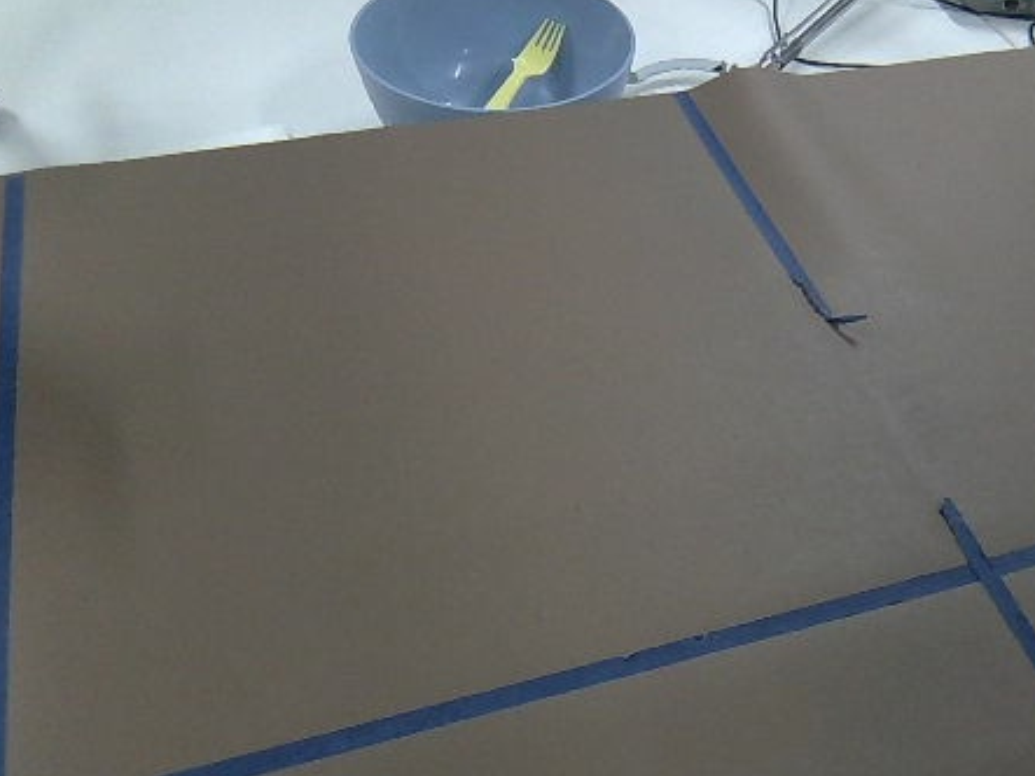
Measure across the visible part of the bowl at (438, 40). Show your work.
Physical span ≈ 19.6 cm
Edges: (353, 56), (630, 24)
Apparent span = √((630 - 353)² + (56 - 24)²) = 279 px
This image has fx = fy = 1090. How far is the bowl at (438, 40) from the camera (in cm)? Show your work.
Depth = focal length × physical span / apparent span = 1090 × 19.6 / 279 = 76.6 cm
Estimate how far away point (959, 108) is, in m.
0.729
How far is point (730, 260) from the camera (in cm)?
60.9
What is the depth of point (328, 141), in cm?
65.3
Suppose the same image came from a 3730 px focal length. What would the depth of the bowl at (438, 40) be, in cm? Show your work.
Depth = focal length × physical span / apparent span = 3730 × 19.6 / 279 = 262.0 cm
